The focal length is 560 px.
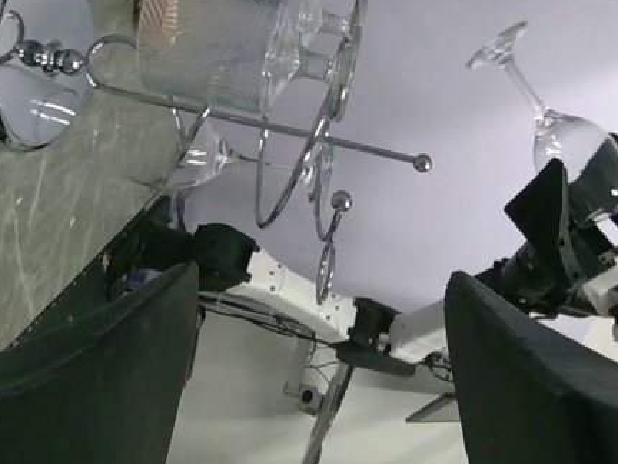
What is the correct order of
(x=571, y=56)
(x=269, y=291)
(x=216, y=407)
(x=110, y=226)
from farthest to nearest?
(x=216, y=407), (x=571, y=56), (x=269, y=291), (x=110, y=226)

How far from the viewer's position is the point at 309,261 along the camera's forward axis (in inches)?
43.32

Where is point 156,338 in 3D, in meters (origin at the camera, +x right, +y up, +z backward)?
(-0.031, -0.022, -0.119)

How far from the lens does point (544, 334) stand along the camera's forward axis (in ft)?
0.312

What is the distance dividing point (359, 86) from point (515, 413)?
0.895 m

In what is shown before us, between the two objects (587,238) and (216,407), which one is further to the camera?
(216,407)

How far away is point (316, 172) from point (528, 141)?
611 mm

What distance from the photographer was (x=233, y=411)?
1.342 meters

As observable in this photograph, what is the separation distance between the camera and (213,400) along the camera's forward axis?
4.383ft

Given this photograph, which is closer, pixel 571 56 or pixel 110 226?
pixel 110 226

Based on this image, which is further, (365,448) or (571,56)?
(365,448)

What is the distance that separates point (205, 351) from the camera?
1282 mm

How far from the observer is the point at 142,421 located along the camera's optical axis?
0.369 feet

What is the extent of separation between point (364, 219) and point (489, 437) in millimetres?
951

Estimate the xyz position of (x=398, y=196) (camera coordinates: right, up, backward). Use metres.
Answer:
(0.165, 0.065, -1.019)

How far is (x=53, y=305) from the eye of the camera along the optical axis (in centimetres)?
57.7

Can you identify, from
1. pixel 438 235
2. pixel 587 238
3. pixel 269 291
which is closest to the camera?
pixel 587 238

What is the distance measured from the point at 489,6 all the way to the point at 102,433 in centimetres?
91.5

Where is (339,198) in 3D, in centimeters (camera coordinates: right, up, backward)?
(2.0, 2.1, -35.0)

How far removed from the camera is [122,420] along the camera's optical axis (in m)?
0.103

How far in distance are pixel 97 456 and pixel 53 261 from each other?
507 millimetres

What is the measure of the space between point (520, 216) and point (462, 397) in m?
0.443

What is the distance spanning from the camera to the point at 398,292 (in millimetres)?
1110
